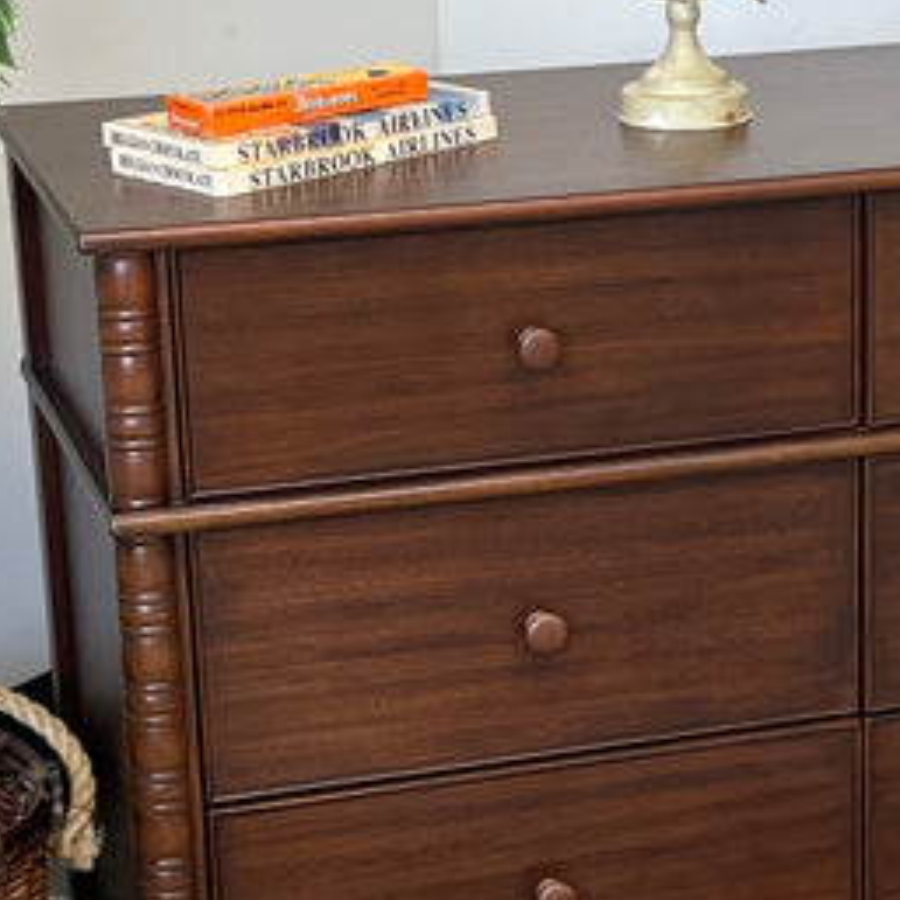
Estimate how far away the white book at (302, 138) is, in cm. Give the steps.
Edges: (106, 150), (491, 108)
True size: about 29.6 cm
Size in the image = sqrt((491 - 106)^2 + (150 - 108)^2) = 387 px
Focal length: about 3010 px
Depth = focal length * true size / size in the image = 3010 * 29.6 / 387 = 230.2 cm
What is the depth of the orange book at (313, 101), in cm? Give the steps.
Edges: (167, 122), (430, 83)
True size: about 20.4 cm
Size in the image = sqrt((430 - 167)^2 + (122 - 83)^2) = 266 px
Depth = focal length * true size / size in the image = 3010 * 20.4 / 266 = 230.8 cm
